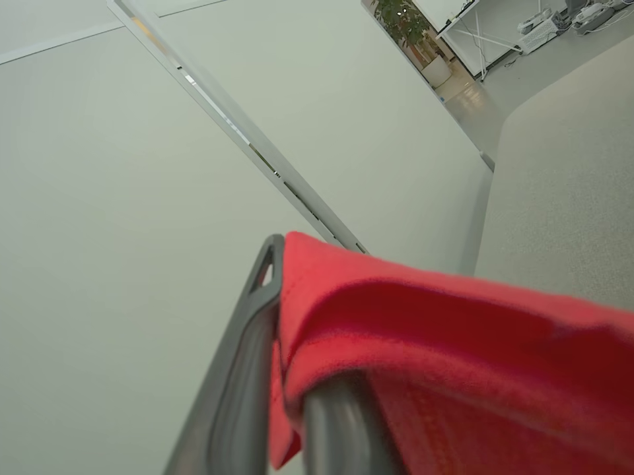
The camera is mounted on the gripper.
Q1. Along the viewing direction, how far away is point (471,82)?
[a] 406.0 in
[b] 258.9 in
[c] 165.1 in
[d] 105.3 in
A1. [c]

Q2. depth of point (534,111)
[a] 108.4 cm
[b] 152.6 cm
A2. [a]

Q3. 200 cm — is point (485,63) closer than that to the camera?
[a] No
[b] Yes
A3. [a]

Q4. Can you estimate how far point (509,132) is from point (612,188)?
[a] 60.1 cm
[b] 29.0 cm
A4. [a]

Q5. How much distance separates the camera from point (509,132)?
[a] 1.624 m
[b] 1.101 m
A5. [b]

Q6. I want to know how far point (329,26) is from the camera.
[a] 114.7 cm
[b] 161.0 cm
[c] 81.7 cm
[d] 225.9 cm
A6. [a]

